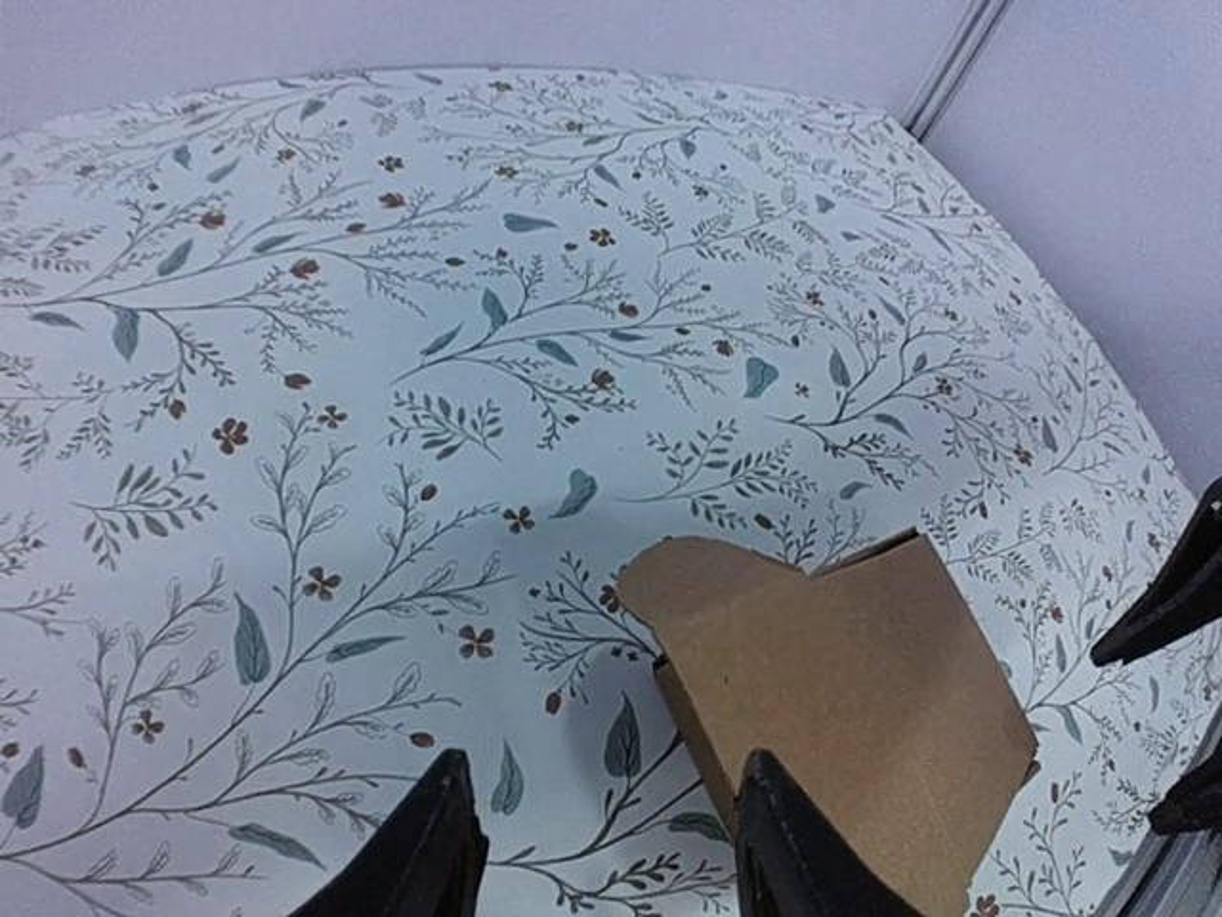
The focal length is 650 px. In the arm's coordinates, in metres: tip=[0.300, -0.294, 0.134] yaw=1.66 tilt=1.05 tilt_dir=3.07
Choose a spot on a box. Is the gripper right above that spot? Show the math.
Box: pixel (860, 669)
Where the gripper would land: (501, 811)
Gap right in the image ~ 0.096 m
Gap up in the image ~ 0.038 m
Image right, in the arm's axes = (cos(yaw), sin(yaw)) = (cos(1.66), sin(1.66)) = (-0.089, 0.996)
Image up, in the arm's axes = (-sin(yaw), cos(yaw)) = (-0.996, -0.089)
Move = gap right * image right + gap up * image up = 0.096 * (-0.089, 0.996) + 0.038 * (-0.996, -0.089) = (-0.046, 0.092) m
Target = tip + move = (0.300, -0.294) + (-0.046, 0.092) = (0.254, -0.202) m
Distance to move = sqrt((-0.046)**2 + 0.092**2) = 0.103 m
Lined up (within 0.02 m)? 0.103 >= 0.02, so no
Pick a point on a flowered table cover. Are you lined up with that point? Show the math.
Flowered table cover: pixel (375, 354)
Where the gripper would land: (501, 811)
Gap right in the image ~ -0.075 m
Gap up in the image ~ 0.189 m
Image right, in the arm's axes = (cos(yaw), sin(yaw)) = (cos(1.66), sin(1.66)) = (-0.089, 0.996)
Image up, in the arm's axes = (-sin(yaw), cos(yaw)) = (-0.996, -0.089)
Move = gap right * image right + gap up * image up = -0.075 * (-0.089, 0.996) + 0.189 * (-0.996, -0.089) = (-0.182, -0.092) m
Target = tip + move = (0.300, -0.294) + (-0.182, -0.092) = (0.118, -0.386) m
Distance to move = sqrt((-0.182)**2 + (-0.092)**2) = 0.204 m
Lined up (within 0.02 m)? 0.204 >= 0.02, so no
